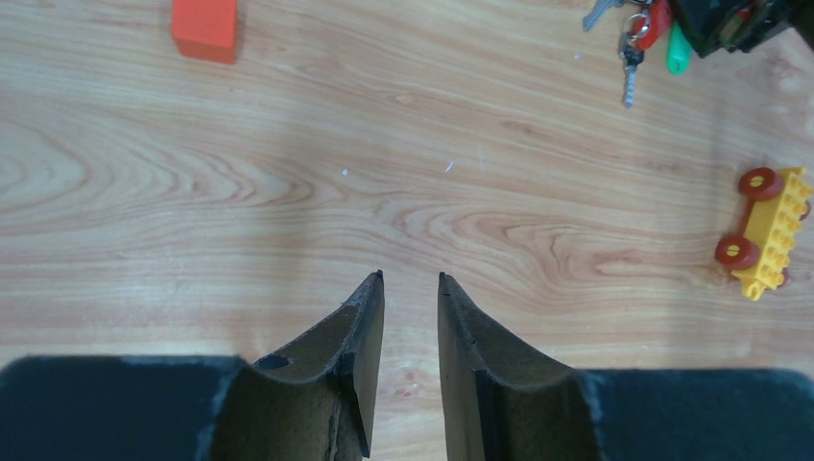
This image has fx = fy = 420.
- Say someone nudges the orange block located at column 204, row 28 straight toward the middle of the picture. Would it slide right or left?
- Right.
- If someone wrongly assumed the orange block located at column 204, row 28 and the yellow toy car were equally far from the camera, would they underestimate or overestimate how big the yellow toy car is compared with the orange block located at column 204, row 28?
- Underestimate.
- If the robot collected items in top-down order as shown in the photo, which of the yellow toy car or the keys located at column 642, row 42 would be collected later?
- The yellow toy car.
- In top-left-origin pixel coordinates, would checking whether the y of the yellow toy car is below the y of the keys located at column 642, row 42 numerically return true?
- No.
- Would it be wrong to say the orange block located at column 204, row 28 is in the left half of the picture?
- No.
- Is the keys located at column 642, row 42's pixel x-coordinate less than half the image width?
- No.
